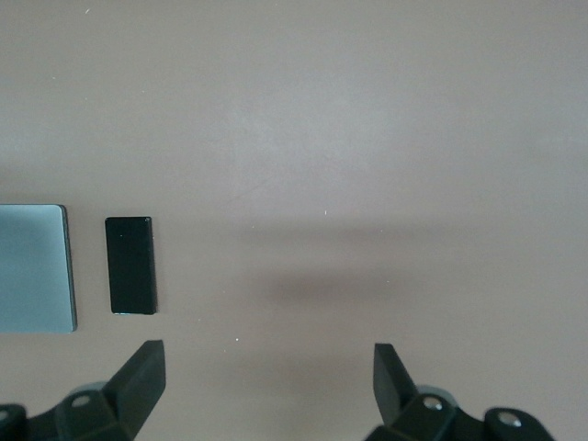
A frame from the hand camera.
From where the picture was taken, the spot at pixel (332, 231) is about 0.546 metres away.
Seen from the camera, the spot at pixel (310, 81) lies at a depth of 0.520 metres.
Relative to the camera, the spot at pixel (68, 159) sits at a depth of 0.551 metres.
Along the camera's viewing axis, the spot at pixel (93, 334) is 0.585 metres out.
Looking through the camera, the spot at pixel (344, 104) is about 0.522 metres away.
